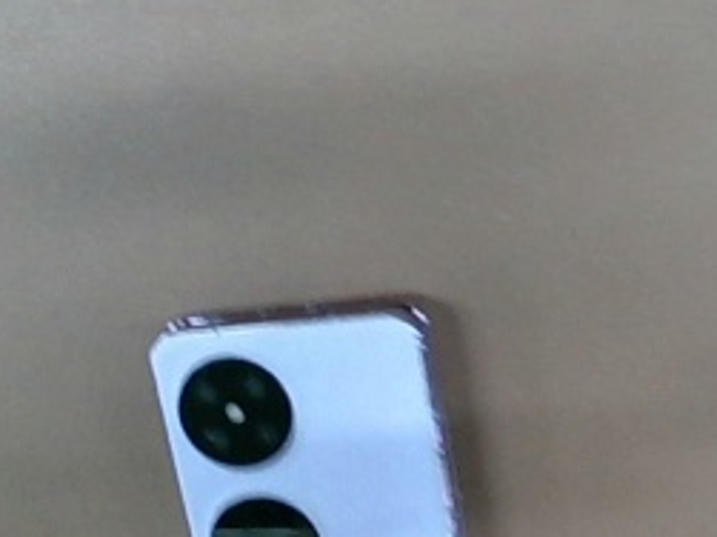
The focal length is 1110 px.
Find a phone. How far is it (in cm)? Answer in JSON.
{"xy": [309, 455], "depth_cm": 28.7}
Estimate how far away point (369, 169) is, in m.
0.28
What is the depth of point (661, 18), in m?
0.26
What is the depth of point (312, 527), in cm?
29.2
